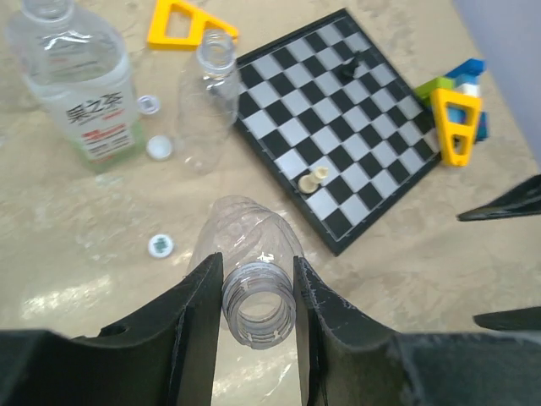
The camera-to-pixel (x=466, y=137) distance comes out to 21.6 inches.
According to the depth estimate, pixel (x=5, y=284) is 13.8 inches from the camera.
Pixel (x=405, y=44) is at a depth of 25.0 inches.
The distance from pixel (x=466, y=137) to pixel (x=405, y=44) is 8.9 inches.
